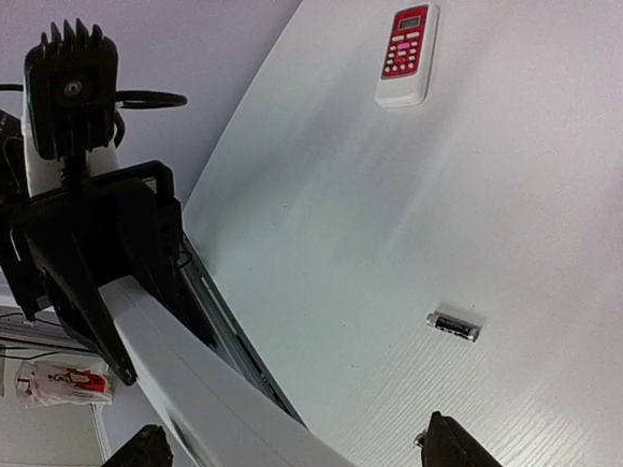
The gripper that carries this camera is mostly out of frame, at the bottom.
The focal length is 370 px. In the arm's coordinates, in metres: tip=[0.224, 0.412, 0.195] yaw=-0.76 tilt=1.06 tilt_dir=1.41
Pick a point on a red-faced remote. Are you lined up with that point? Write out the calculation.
Red-faced remote: at (408, 55)
Where the gripper would land, going straight down: (294, 446)
Error right in the picture ≈ -0.007 m, after correcting for the viewing angle (in raw pixels, the point is right of the landing spot)
Error up in the picture ≈ 0.316 m
Picture right, in the arm's axes = (cos(yaw), sin(yaw)) = (cos(-0.76), sin(-0.76)) = (0.725, -0.689)
Picture up, in the arm's axes = (-sin(yaw), cos(yaw)) = (0.689, 0.725)
Move = error right × picture right + error up × picture up = -0.007 × (0.725, -0.689) + 0.316 × (0.689, 0.725) = (0.213, 0.234) m
Goal = tip + move = (0.224, 0.412) + (0.213, 0.234) = (0.437, 0.646) m
Distance to move = √(0.213² + 0.234²) = 0.316 m
Lined up (within 0.02 m)? 0.316 ≥ 0.02, so no
